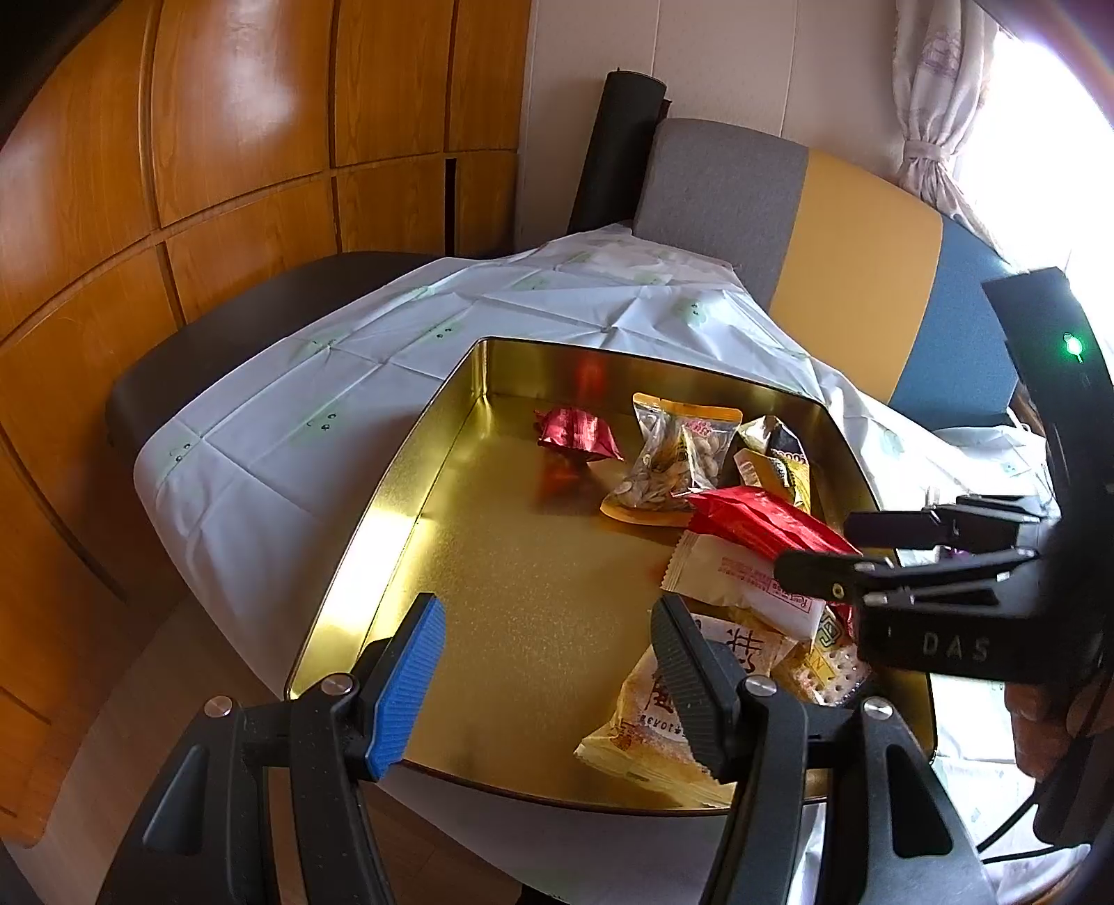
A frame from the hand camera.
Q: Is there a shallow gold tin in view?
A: yep
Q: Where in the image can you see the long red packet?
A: x=758, y=519
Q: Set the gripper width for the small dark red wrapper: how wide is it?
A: 0.048 meters
